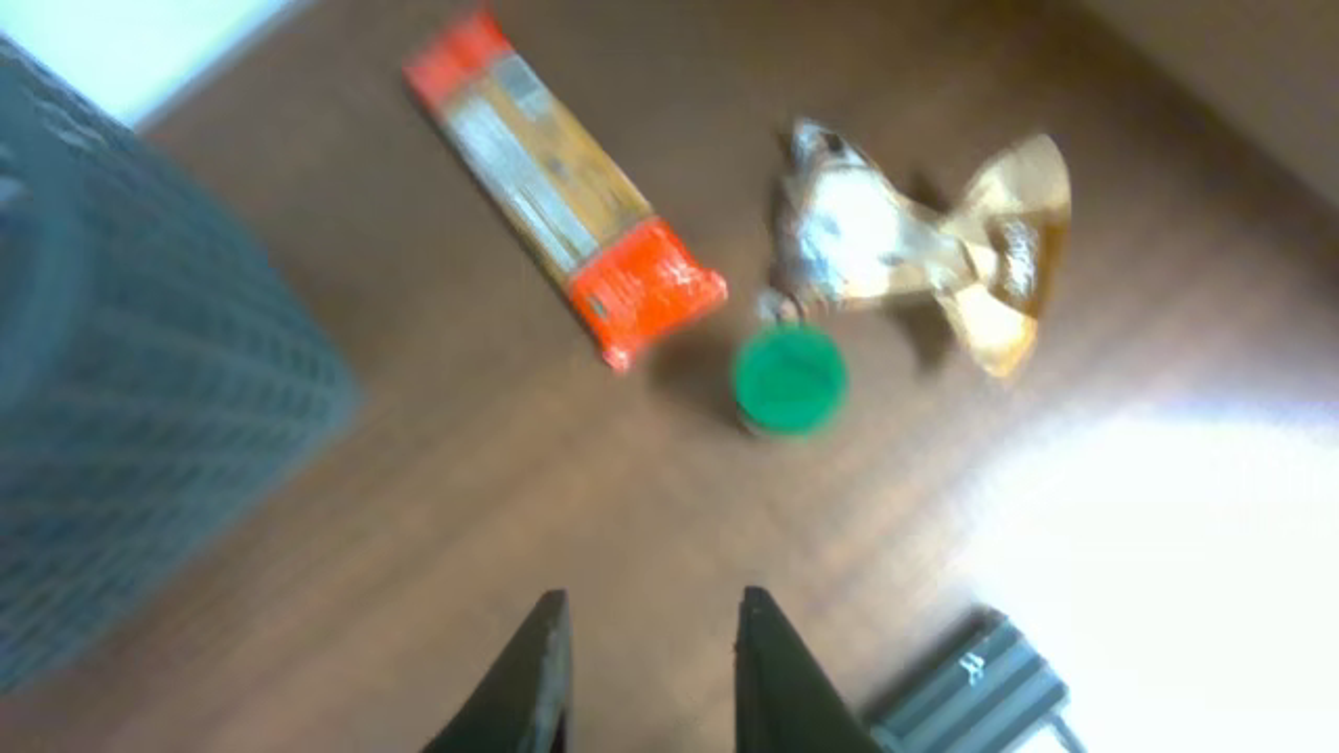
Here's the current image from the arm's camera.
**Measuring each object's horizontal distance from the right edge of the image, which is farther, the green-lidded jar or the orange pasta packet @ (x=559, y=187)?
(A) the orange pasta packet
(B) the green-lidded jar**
A

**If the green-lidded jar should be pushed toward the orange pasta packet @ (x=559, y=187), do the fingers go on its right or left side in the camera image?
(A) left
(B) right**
B

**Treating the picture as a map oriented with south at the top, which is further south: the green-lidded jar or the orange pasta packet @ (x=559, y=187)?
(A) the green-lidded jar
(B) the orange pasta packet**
B

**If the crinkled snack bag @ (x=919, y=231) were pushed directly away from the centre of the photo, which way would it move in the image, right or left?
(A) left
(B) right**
B

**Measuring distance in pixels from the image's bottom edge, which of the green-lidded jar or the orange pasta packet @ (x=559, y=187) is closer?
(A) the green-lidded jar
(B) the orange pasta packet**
A

